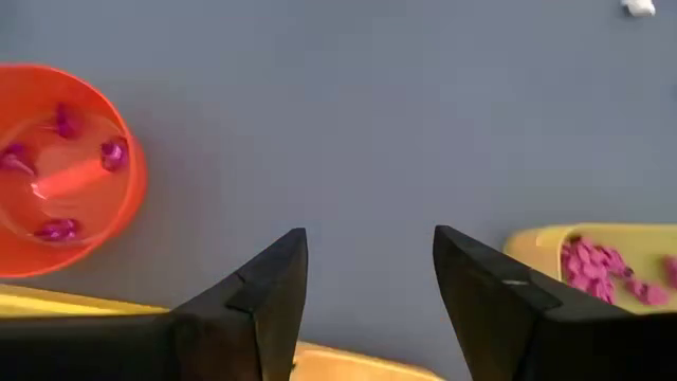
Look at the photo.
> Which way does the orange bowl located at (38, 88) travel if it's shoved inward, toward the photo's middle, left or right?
Right.
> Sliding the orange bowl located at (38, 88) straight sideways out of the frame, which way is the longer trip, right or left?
Right.
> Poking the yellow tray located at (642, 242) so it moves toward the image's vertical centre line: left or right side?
Right.
